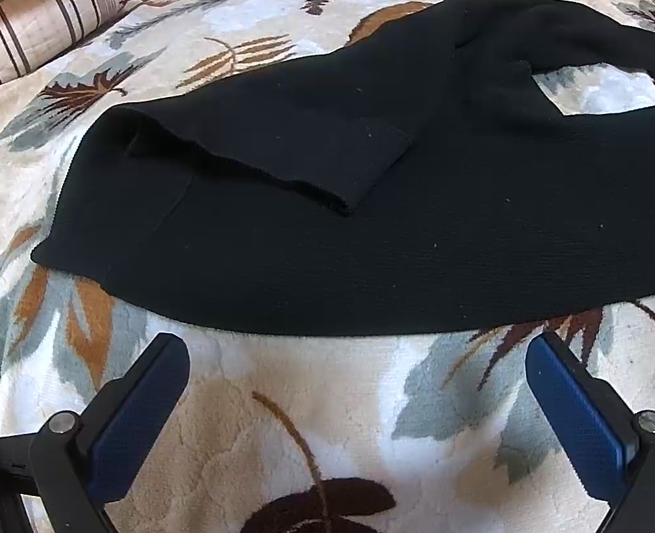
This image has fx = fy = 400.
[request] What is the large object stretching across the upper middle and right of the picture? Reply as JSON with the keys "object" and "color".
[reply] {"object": "piece of fabric, possibly a garment", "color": "black"}
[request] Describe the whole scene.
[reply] A black piece of fabric, possibly a garment, lies partly folded over on a cream cover decorated with brown, orange and grey-blue leaves. Two black gripper fingers with blue pads reach in from the lower left and lower right. A striped piece of fabric shows in the top left corner.
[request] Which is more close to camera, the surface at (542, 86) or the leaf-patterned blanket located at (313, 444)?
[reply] The closer one is the leaf-patterned blanket located at (313, 444).
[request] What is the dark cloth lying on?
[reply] It is lying on a cream cover with a leaf pattern.
